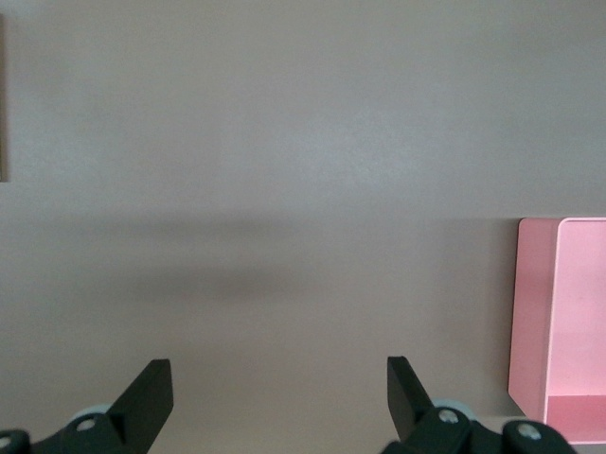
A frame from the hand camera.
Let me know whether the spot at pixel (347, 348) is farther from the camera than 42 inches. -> no
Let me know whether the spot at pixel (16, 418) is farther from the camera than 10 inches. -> yes
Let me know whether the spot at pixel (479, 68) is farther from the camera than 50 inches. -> no
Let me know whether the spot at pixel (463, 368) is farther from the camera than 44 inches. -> no
